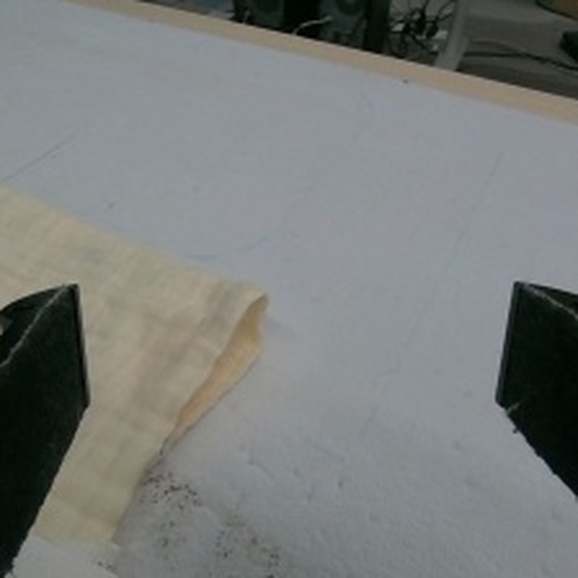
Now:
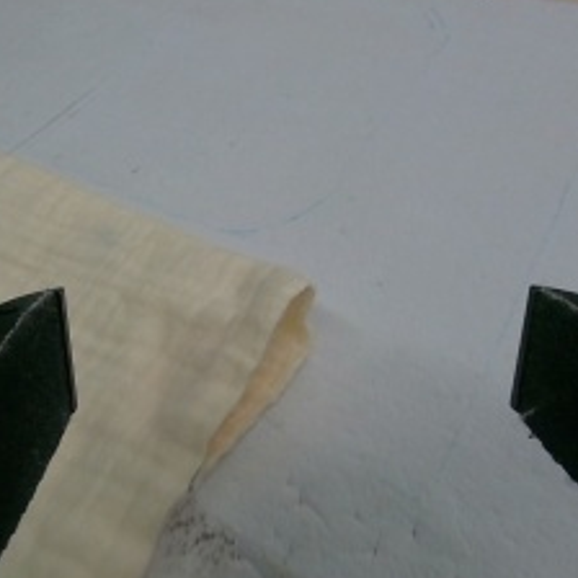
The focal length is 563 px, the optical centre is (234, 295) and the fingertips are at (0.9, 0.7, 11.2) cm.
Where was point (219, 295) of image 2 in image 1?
[191, 302]
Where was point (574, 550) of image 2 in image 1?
[458, 493]
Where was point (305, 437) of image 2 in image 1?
[256, 413]
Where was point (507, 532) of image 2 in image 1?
[409, 482]
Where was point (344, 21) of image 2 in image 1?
[289, 97]
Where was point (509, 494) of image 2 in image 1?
[412, 454]
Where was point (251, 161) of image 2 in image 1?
[214, 201]
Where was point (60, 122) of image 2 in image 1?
[48, 161]
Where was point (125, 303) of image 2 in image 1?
[110, 307]
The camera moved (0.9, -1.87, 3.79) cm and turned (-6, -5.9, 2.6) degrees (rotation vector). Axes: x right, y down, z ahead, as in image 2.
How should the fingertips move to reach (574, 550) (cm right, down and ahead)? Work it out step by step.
Match in image 1: (458, 493)
Lens distortion: small
Without the rotation = (458, 493) rotated by (6, 5.9, -2.6) degrees = (528, 425)
Shift in y = 425 - 550 = -125 px
Pixels from centre = 425 - 295 = 130 px
Depth = (focal length * move down - pixels from centre * move ahead) / shift = (563 * (-1.87) - 130 * 3.79) / (-125) = (-1052.81 - 492.7) / (-125) = -1545.51 / (-125) = 12.4 cm
Right of the camera = (x - centre x) * depth / focal length = (574 - 234) * 12.4 / 563 = 7.5 cm
Down from the camera = (y - centre y) * depth / focal length = (550 - 295) * 12.4 / 563 = 5.6 cm
From the fingertips = (right, down, depth) - fingertips = (7.5, 5.6, 12.4) - (0.9, 0.7, 11.2) = (6.6, 4.9, 1.2) cm
Between the fingers? no
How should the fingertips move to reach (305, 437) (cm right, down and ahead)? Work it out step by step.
Match in image 1: (256, 413)
Lens distortion: small
Without the rotation = (256, 413) rotated by (6, 5.9, -2.6) degrees = (318, 351)
Shift in y = 351 - 437 = -86 px
Pixels from centre = 351 - 295 = 56 px
Depth = (focal length * move down - pixels from centre * move ahead) / shift = (563 * (-1.87) - 56 * 3.79) / (-86) = (-1052.81 - 212.24) / (-86) = -1265.05 / (-86) = 14.7 cm
Right of the camera = (x - centre x) * depth / focal length = (305 - 234) * 14.7 / 563 = 1.9 cm
Down from the camera = (y - centre y) * depth / focal length = (437 - 295) * 14.7 / 563 = 3.7 cm
From the fingertips = (right, down, depth) - fingertips = (1.9, 3.7, 14.7) - (0.9, 0.7, 11.2) = (1.0, 3.0, 3.5) cm
Between the fingers? no
